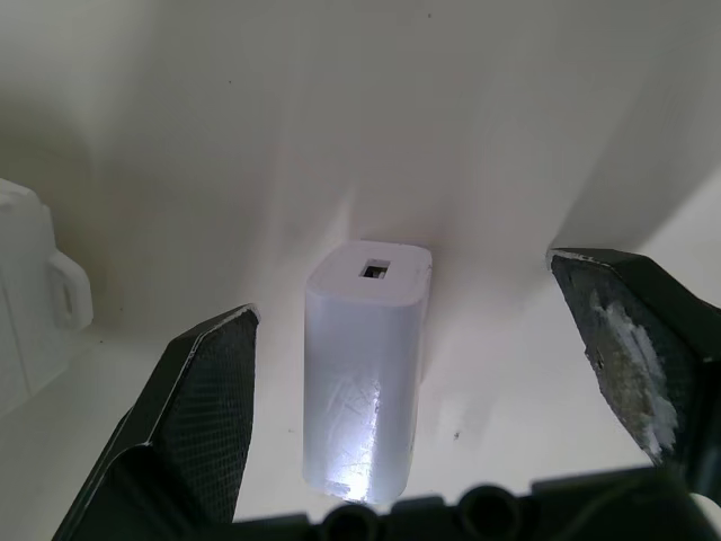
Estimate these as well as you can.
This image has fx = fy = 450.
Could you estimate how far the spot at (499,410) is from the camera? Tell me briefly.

Roughly 11.9 centimeters from the viewpoint.

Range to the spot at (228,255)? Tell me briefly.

12.2 centimeters from the camera.

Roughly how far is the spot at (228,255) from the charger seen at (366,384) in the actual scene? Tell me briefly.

Looks like 5.7 centimeters.

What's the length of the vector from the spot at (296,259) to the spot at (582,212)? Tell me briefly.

~7.0 centimeters

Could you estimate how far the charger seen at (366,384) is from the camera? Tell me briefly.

8.8 centimeters.

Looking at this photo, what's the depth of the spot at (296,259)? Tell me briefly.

Estimated at 11.9 centimeters.

